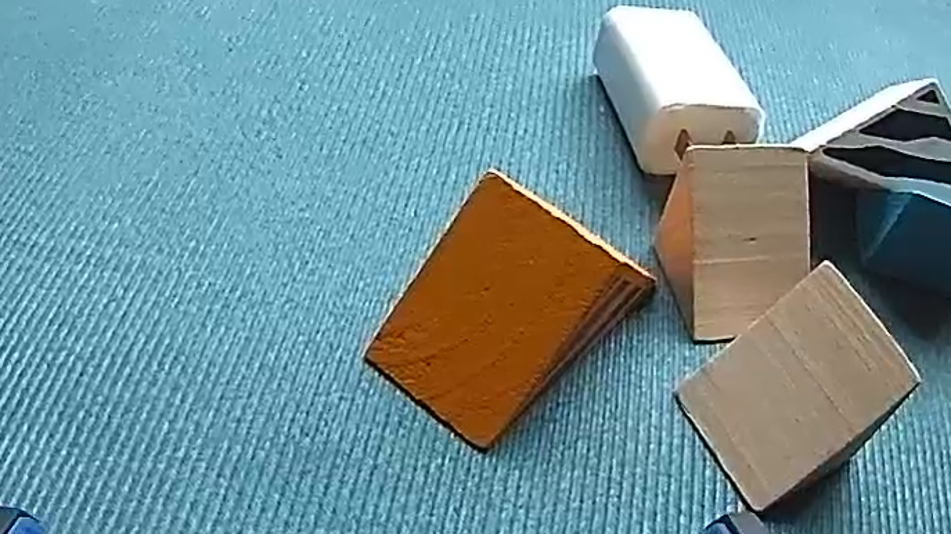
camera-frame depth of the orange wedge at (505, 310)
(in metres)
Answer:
About 0.142 metres
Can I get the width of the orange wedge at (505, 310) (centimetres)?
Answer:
About 3.1 centimetres
